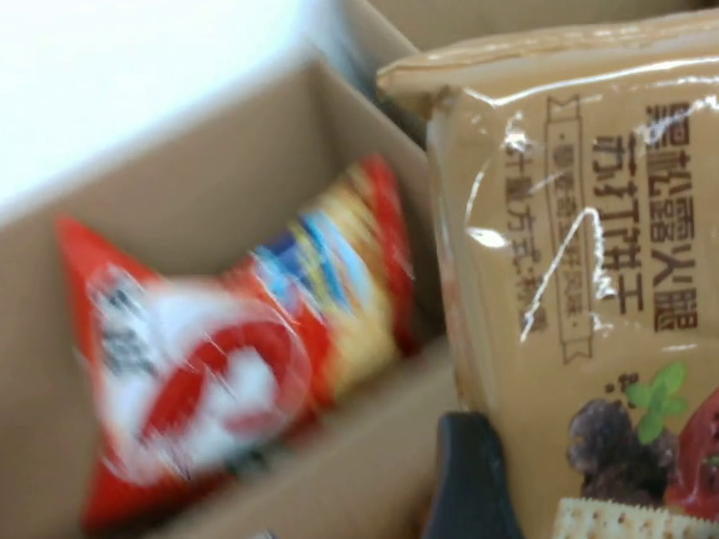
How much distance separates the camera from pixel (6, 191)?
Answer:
approximately 15.0 inches
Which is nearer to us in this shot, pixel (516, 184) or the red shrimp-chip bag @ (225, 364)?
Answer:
pixel (516, 184)
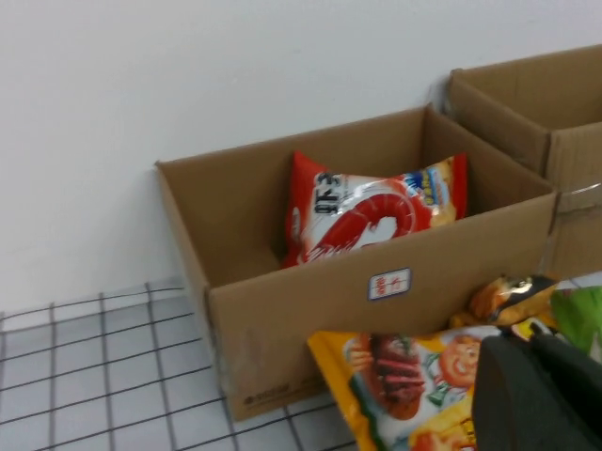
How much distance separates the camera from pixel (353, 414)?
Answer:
approximately 15.1 inches
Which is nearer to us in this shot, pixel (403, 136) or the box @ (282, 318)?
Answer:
the box @ (282, 318)
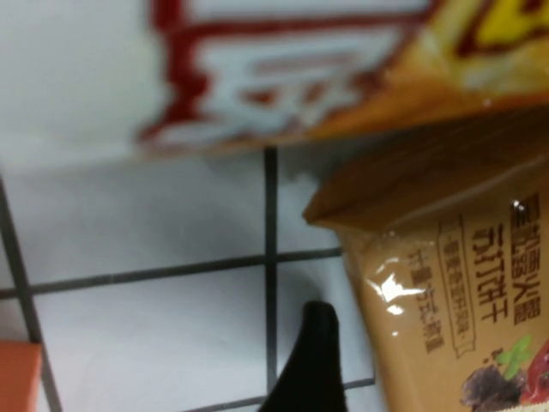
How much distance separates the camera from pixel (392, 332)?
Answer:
approximately 4.3 inches
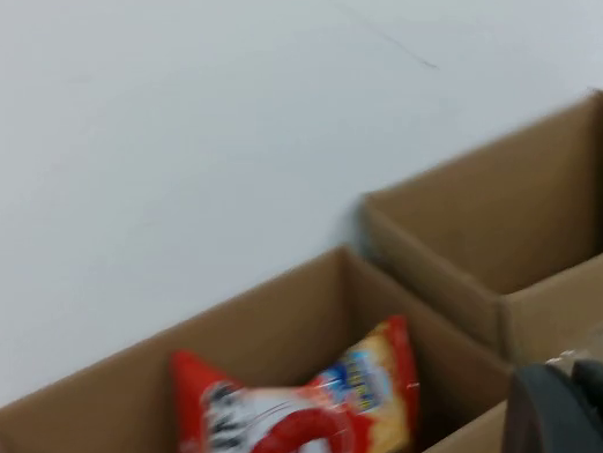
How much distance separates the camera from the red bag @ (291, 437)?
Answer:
approximately 18.0 inches
